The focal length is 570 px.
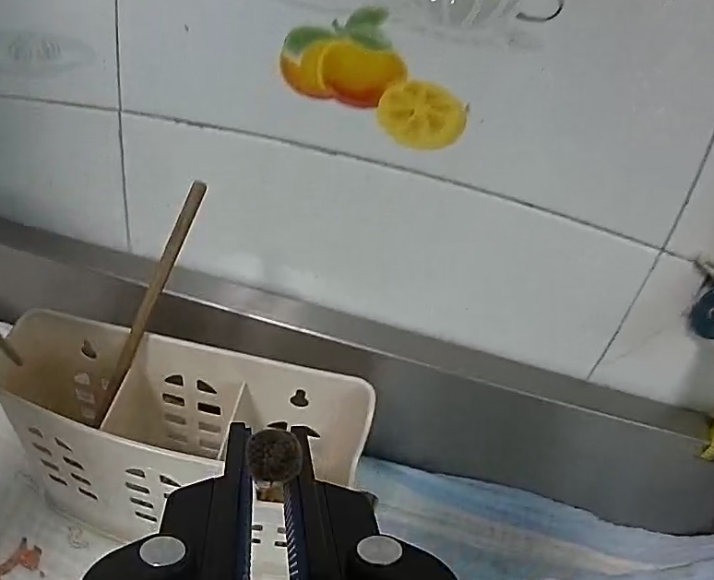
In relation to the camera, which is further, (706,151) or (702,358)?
(702,358)

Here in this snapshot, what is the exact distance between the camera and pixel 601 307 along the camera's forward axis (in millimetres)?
330

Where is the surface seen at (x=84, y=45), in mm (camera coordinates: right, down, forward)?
(-157, -148, 287)

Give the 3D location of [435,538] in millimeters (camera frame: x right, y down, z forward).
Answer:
(61, 175, 377)

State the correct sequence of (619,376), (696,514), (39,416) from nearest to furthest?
(39,416), (619,376), (696,514)

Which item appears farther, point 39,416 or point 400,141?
point 400,141

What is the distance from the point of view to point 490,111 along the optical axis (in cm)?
27.4

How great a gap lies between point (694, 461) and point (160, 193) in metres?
0.425

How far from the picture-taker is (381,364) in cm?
36.0

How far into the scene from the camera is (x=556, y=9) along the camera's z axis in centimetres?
23.5

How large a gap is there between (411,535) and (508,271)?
0.194m

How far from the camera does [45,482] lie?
310 millimetres

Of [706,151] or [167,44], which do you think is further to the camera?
[167,44]

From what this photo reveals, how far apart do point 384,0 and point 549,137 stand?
10.7cm

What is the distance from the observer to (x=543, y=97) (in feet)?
0.863

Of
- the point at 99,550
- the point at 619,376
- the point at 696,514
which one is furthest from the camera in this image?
the point at 696,514

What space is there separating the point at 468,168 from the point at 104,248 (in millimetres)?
259

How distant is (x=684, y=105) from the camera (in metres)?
0.246

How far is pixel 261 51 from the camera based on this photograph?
27.6 cm

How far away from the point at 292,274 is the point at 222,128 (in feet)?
0.345

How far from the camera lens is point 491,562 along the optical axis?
0.368 m

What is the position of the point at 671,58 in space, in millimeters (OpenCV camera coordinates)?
(160, -112, 234)

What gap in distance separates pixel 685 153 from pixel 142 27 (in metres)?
0.302
